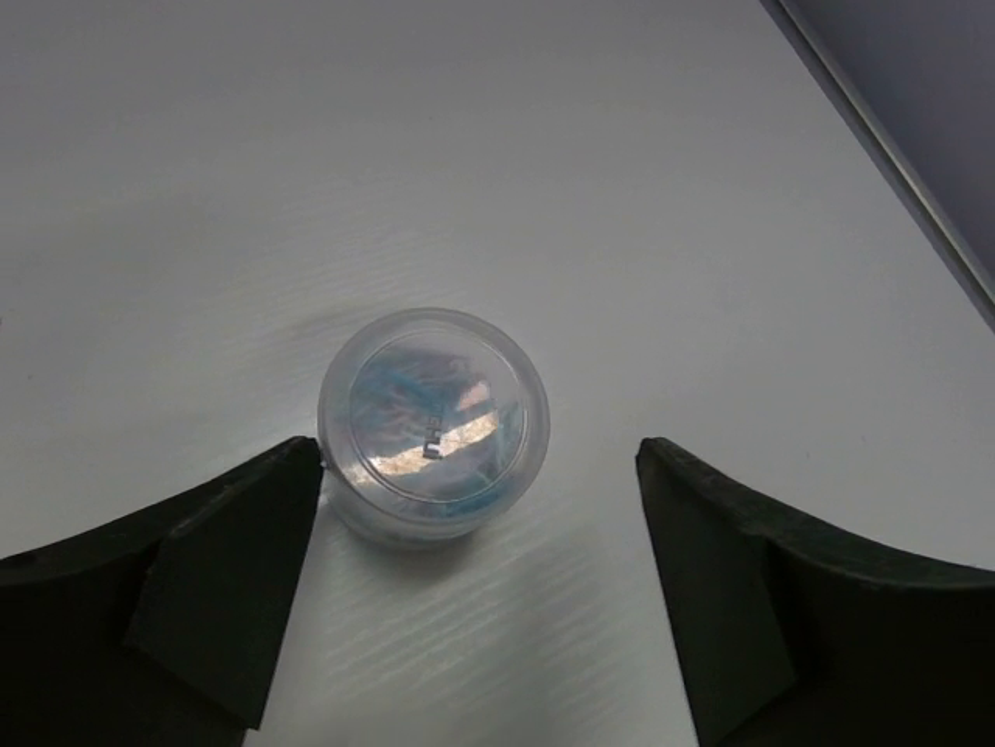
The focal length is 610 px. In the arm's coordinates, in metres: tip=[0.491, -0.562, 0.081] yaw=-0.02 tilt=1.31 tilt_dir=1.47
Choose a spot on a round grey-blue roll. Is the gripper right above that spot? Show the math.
Round grey-blue roll: at (434, 424)
Spot straight below the gripper: (477, 448)
Offset right in the image ≈ -0.011 m
Offset up in the image ≈ 0.006 m
Image right, in the arm's axes = (cos(yaw), sin(yaw)) = (cos(-0.02), sin(-0.02)) = (1.000, -0.020)
Image up, in the arm's axes = (-sin(yaw), cos(yaw)) = (0.020, 1.000)
Move = offset right * image right + offset up * image up = -0.011 * (1.000, -0.020) + 0.006 * (0.020, 1.000) = (-0.011, 0.006) m
Goal = tip + move = (0.491, -0.562) + (-0.011, 0.006) = (0.480, -0.556) m
Length of the move = sqrt((-0.011)^2 + 0.006^2) = 0.013 m
Lined up (within 0.02 m)? 0.013 < 0.02, so yes
